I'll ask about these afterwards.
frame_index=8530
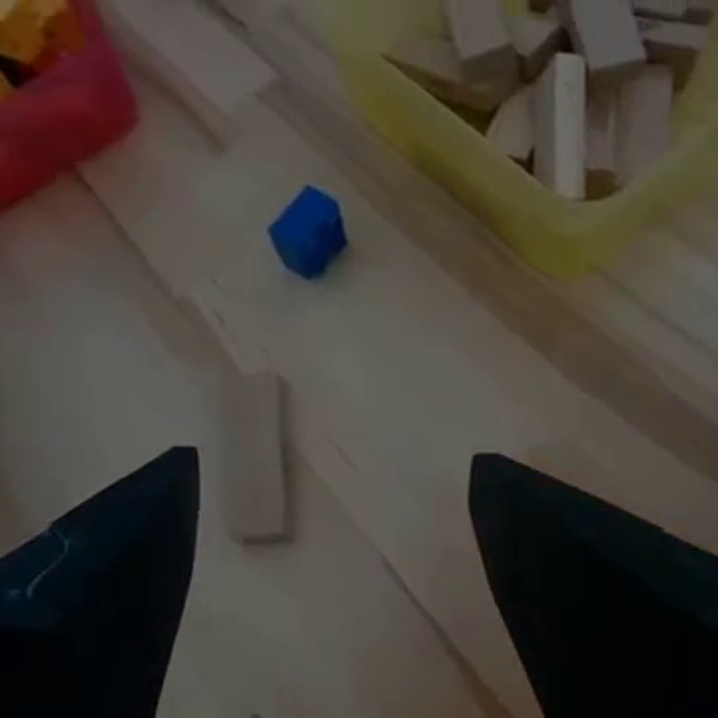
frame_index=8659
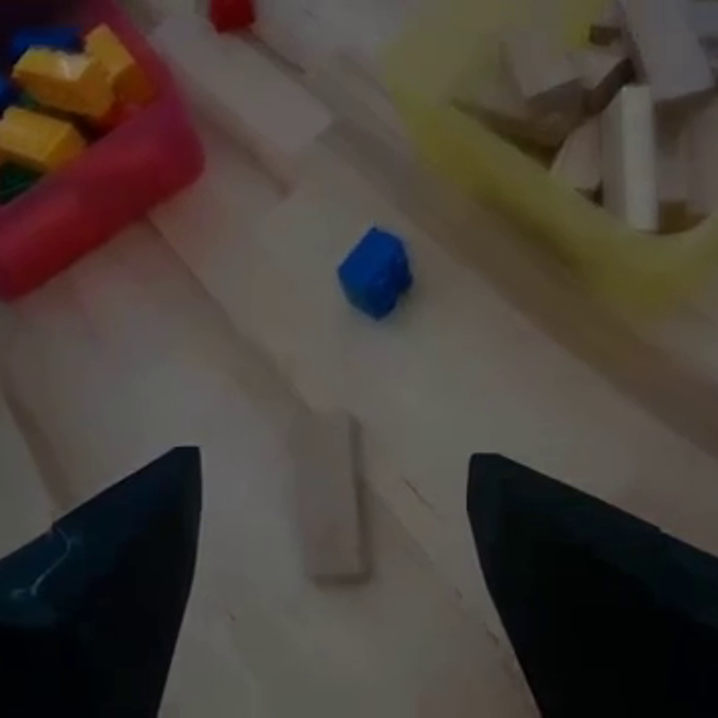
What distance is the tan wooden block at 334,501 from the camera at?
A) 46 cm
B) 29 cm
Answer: B) 29 cm
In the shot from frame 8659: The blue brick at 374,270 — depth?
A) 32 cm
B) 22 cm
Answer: A) 32 cm
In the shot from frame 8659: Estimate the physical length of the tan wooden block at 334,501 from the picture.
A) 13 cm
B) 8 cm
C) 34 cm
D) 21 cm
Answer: B) 8 cm
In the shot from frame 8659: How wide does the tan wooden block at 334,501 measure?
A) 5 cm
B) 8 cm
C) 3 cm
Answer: C) 3 cm
